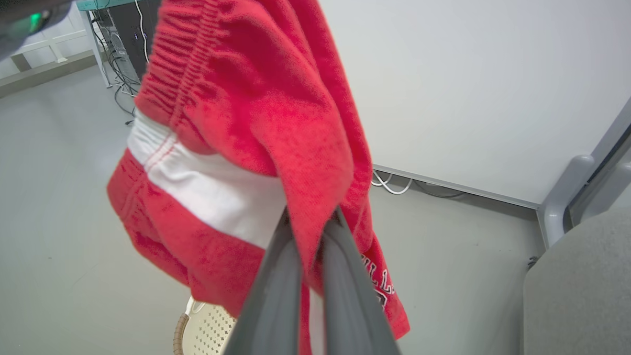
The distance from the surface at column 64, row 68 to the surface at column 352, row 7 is two thousand three hundred ninety-five millimetres.
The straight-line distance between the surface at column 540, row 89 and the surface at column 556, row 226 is three hundred thirty-six millimetres.
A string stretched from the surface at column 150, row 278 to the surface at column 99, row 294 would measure one hundred twenty-five millimetres.
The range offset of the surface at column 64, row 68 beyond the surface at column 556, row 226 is one thousand two hundred twenty-four millimetres.
